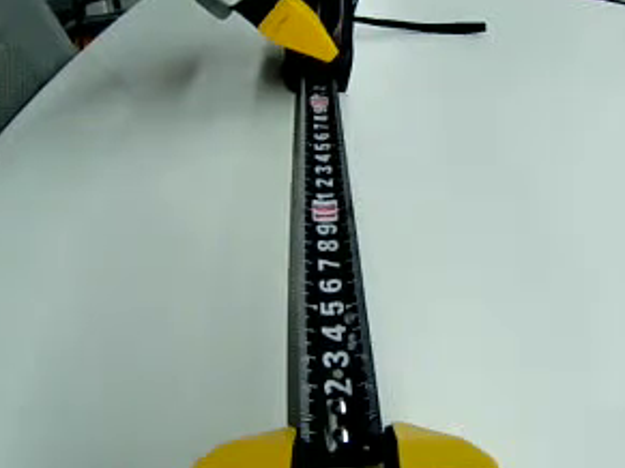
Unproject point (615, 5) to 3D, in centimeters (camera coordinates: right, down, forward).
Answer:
(50.5, -38.6, 57.0)

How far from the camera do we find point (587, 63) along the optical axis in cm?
35.6

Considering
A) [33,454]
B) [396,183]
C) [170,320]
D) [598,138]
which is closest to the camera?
[33,454]

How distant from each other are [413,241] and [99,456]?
152mm

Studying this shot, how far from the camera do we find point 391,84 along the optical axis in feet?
1.001

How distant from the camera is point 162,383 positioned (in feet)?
0.490

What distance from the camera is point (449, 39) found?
0.377 m

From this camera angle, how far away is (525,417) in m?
0.133

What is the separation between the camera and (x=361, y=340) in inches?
5.73

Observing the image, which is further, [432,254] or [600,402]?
[432,254]

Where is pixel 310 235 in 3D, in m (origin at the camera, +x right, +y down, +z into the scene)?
(-0.001, 0.000, 0.182)

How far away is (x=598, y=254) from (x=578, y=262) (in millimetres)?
14

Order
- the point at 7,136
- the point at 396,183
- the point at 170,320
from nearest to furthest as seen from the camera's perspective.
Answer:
the point at 170,320 < the point at 396,183 < the point at 7,136

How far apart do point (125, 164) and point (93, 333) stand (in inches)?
4.57

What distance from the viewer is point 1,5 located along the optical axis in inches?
12.17

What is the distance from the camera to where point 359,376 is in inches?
5.31

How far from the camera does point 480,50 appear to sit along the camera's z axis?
36.1cm

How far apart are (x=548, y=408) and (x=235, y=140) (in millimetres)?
211

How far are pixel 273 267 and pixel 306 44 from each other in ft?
0.478

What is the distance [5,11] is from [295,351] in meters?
0.408

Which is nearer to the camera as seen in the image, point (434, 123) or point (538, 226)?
point (538, 226)

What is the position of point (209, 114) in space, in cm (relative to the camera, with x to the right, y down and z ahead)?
(-6.7, -7.6, 28.1)
